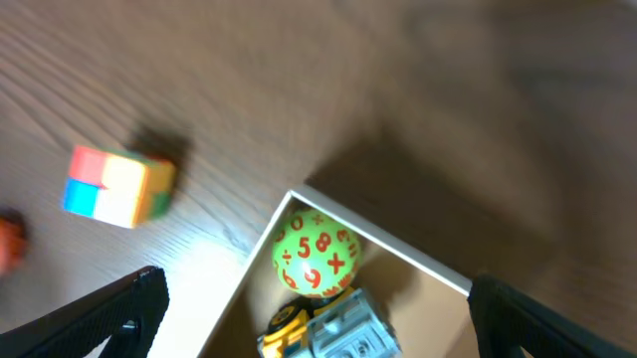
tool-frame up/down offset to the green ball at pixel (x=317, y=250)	0.060 m down.
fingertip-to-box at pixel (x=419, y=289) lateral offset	0.089 m to the right.
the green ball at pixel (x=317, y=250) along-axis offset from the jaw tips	0.101 m.
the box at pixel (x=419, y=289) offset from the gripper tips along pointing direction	0.141 m.
